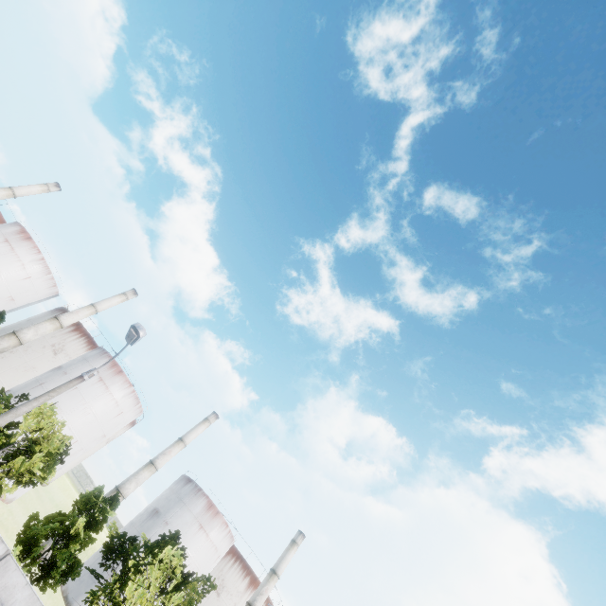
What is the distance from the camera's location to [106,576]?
120ft

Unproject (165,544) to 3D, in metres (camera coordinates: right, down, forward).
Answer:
(-9.37, 16.46, 20.61)

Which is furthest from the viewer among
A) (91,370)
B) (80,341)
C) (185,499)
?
(80,341)

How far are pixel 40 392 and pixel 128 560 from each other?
1225 inches

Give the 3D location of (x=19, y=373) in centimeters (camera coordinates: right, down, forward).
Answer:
(-6318, 1571, 6750)

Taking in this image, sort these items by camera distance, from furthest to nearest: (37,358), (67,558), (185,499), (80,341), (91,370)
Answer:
(80,341) → (37,358) → (185,499) → (67,558) → (91,370)

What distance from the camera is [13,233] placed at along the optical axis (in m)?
45.8

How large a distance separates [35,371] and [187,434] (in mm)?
48048

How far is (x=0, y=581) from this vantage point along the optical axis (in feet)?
43.8

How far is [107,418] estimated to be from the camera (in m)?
43.4

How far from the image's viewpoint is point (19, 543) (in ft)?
57.6

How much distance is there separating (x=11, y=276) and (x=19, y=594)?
46502 mm

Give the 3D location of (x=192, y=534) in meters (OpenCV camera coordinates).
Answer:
(-15.02, 31.52, 41.25)

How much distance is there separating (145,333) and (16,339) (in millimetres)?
45077

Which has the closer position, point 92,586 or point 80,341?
point 92,586

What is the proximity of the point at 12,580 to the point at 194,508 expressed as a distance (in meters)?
34.1

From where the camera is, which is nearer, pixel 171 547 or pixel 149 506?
pixel 171 547

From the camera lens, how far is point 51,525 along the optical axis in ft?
59.0

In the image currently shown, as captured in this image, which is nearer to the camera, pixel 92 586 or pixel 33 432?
pixel 33 432

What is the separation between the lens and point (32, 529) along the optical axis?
59.9 feet

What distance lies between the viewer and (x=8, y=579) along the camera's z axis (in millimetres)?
13477

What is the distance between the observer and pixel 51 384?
40.9 m

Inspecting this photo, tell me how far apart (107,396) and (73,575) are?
28928mm
